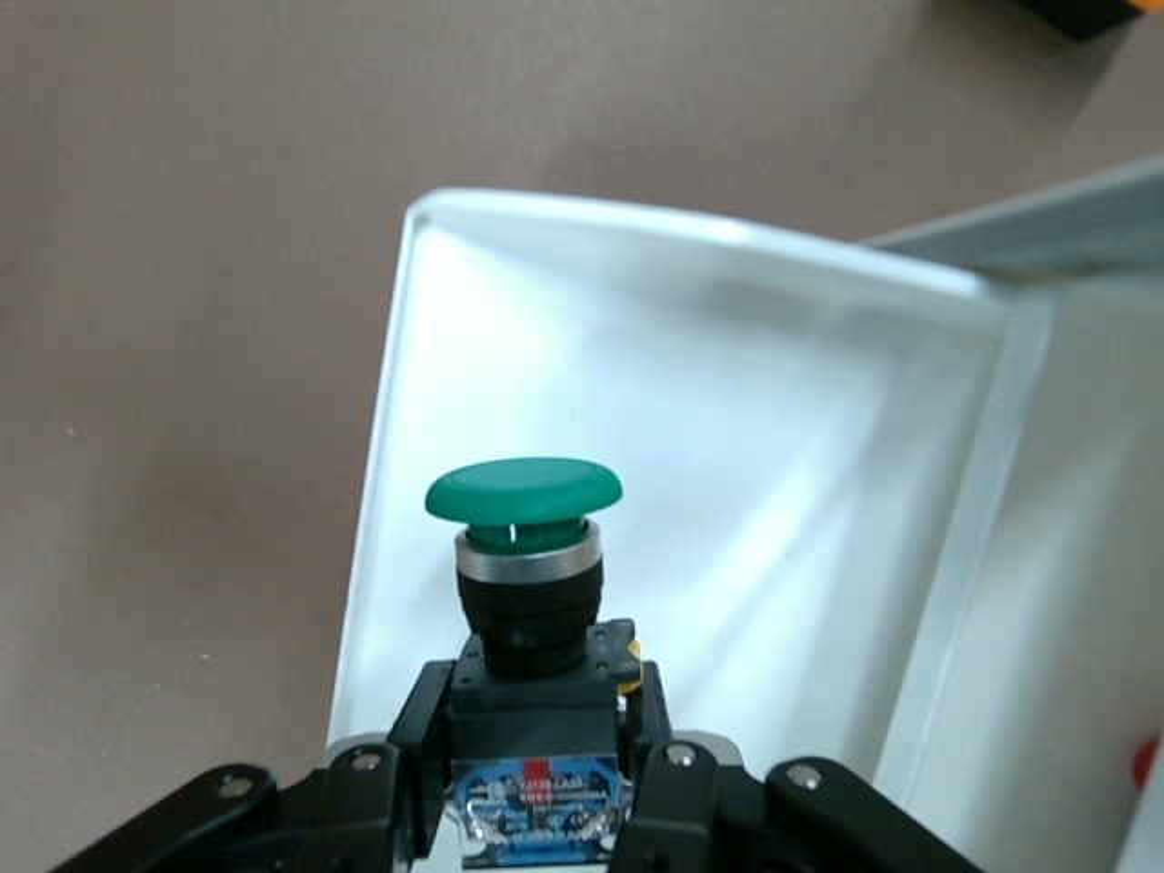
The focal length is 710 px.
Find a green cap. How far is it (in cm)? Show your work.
Location: (519, 504)
Edge pixels: (426, 506), (606, 506)
Apparent size = 606 - 426 = 180 px
Real size ≈ 3.5 cm
Distance from the camera = focal length * real size / apparent size = 710 * 3.5 / 180 = 13.8 cm
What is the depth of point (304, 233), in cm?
27.8
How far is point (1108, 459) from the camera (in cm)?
18.9
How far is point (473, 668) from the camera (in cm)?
13.7
